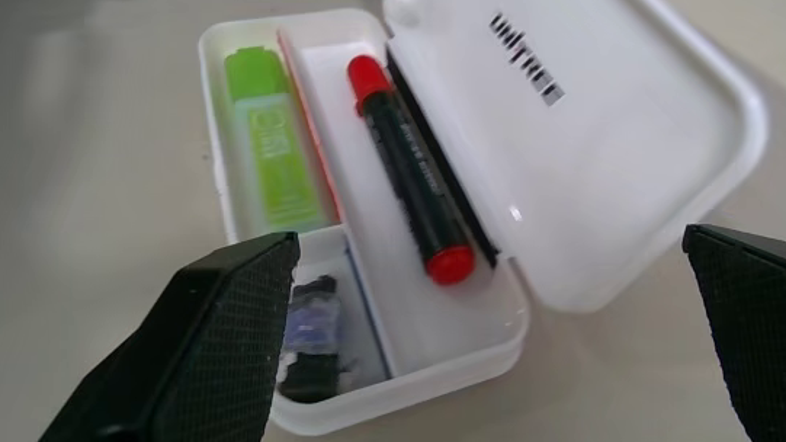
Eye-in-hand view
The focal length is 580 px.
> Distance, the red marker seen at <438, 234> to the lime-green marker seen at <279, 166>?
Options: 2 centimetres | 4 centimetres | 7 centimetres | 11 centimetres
7 centimetres
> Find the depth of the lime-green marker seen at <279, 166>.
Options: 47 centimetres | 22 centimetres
22 centimetres
